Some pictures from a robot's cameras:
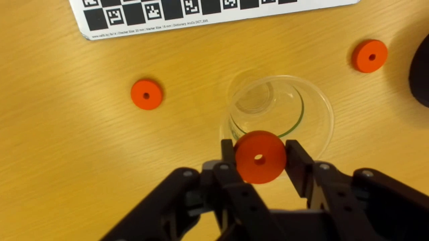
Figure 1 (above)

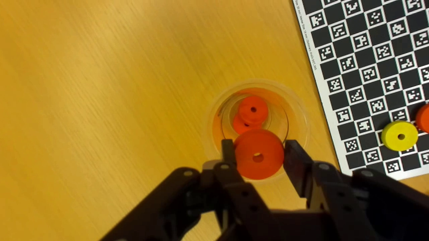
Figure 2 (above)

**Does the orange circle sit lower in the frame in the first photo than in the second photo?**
no

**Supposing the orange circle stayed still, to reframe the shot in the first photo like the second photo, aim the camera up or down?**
up

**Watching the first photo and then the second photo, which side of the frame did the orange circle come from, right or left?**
right

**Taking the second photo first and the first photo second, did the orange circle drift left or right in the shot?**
right

